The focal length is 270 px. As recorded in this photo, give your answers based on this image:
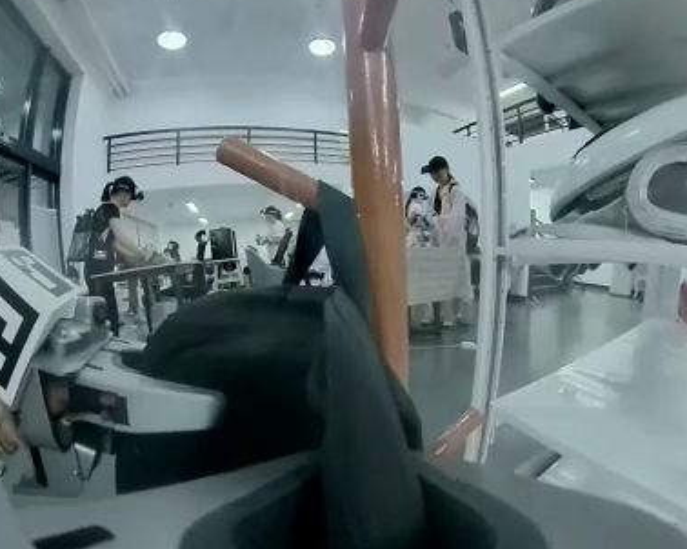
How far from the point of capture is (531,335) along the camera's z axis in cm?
199.5

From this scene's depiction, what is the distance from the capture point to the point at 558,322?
2273 mm

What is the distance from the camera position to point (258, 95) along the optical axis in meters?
4.825

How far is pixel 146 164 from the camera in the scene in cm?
448.2

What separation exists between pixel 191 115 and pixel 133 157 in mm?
1316

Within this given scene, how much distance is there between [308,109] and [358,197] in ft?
19.628

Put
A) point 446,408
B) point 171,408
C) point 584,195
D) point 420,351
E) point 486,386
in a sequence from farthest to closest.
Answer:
point 420,351, point 446,408, point 486,386, point 584,195, point 171,408

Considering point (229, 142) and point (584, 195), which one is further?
point (584, 195)

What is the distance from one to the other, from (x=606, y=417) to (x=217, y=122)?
20.130 feet

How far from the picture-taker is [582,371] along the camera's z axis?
592 millimetres

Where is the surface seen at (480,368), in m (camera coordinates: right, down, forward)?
(0.270, 0.180, 0.476)

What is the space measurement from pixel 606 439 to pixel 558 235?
392 millimetres

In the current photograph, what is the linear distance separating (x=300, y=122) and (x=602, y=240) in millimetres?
5815

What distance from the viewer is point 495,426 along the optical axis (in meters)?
0.488

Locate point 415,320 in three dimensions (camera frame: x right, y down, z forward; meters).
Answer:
(0.673, 0.428, 2.478)

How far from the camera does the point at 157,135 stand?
449.6 cm

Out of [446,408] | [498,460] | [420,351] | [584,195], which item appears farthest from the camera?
[420,351]

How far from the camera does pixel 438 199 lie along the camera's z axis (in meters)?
2.335

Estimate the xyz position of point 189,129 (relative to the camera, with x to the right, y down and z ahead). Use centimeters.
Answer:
(-282.7, -271.4, 457.9)

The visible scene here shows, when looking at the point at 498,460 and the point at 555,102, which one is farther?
the point at 498,460

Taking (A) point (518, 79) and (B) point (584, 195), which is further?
(A) point (518, 79)

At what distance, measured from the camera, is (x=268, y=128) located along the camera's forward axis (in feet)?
16.441

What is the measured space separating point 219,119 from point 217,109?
0.596 feet
